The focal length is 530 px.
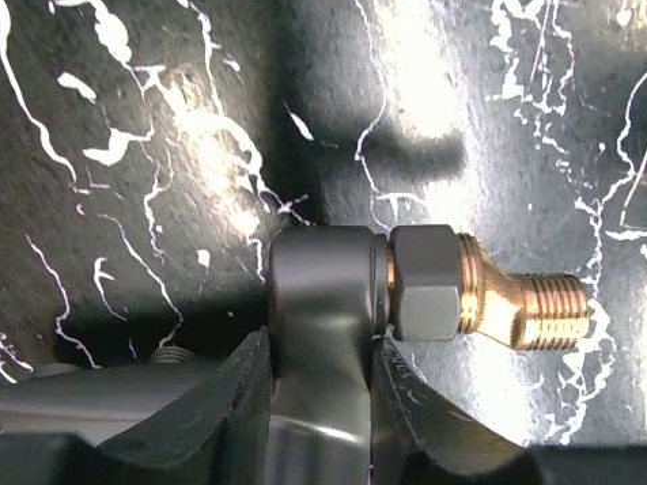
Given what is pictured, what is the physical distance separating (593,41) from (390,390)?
0.132 meters

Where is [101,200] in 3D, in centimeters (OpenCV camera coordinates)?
(-7.6, -1.4, 18.1)

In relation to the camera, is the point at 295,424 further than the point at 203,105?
No

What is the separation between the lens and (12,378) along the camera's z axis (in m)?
0.214

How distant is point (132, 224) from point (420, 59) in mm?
110

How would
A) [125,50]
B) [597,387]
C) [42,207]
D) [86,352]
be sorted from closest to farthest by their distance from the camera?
[125,50], [42,207], [86,352], [597,387]

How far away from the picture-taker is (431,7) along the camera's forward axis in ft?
0.519

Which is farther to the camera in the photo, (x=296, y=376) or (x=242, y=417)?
(x=296, y=376)

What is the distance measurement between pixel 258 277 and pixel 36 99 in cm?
9.2

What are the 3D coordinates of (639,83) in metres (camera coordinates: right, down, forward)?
(0.101, -0.051, 0.171)

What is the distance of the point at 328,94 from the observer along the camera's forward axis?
0.168 m

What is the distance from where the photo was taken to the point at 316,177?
18.1cm

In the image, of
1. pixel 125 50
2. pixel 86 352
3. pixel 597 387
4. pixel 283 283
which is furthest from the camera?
pixel 597 387

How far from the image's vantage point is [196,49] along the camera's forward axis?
160 mm

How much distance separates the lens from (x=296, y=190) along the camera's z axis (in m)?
0.183

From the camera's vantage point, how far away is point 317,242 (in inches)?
4.92

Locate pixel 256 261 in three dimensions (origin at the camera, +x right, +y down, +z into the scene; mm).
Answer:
(-25, 7, 195)

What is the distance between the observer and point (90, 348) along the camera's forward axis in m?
0.209

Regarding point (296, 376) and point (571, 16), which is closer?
point (296, 376)

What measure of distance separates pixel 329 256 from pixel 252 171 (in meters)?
0.067

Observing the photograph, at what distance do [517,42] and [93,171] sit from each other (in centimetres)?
14.1

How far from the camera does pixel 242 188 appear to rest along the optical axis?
0.181 metres

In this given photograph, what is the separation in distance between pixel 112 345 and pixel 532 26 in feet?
0.615
